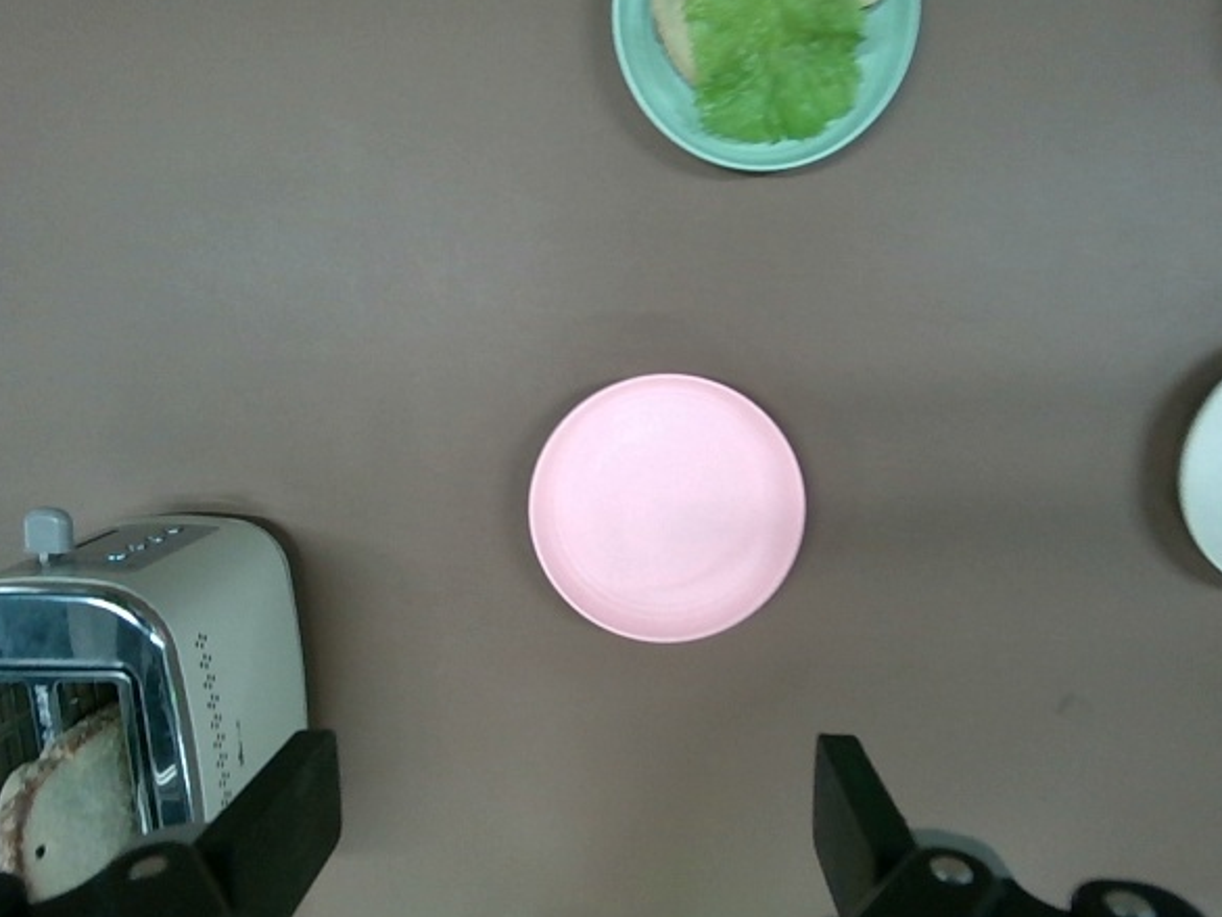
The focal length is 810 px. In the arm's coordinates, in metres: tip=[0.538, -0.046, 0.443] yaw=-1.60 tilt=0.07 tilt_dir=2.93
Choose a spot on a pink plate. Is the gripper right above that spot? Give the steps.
Pink plate: at (669, 494)
Going straight down, the gripper lands at: (620, 469)
Gap right in the picture: about 0.036 m
Gap up in the picture: about -0.019 m
Picture right, in the arm's axes = (cos(yaw), sin(yaw)) = (cos(-1.60), sin(-1.60)) = (-0.029, -1.000)
Picture up, in the arm's axes = (-sin(yaw), cos(yaw)) = (1.000, -0.029)
Move = gap right * picture right + gap up * picture up = 0.036 * (-0.029, -1.000) + (-0.019) * (1.000, -0.029) = (-0.020, -0.035) m
Target = tip + move = (0.538, -0.046) + (-0.020, -0.035) = (0.518, -0.081) m
Length of the move = sqrt((-0.020)^2 + (-0.035)^2) = 0.040 m
Lined up (within 0.02 m)? 0.040 >= 0.02, so no
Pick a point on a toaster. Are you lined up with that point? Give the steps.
Toaster: at (157, 619)
Going straight down, the gripper lands at: (620, 469)
Gap right in the picture: about -0.263 m
Gap up in the picture: about -0.060 m
Picture right, in the arm's axes = (cos(yaw), sin(yaw)) = (cos(-1.60), sin(-1.60)) = (-0.029, -1.000)
Picture up, in the arm's axes = (-sin(yaw), cos(yaw)) = (1.000, -0.029)
Move = gap right * picture right + gap up * picture up = -0.263 * (-0.029, -1.000) + (-0.060) * (1.000, -0.029) = (-0.052, 0.265) m
Target = tip + move = (0.538, -0.046) + (-0.052, 0.265) = (0.486, 0.219) m
Length of the move = sqrt((-0.052)^2 + 0.265^2) = 0.270 m
Lined up (within 0.02 m)? 0.270 >= 0.02, so no
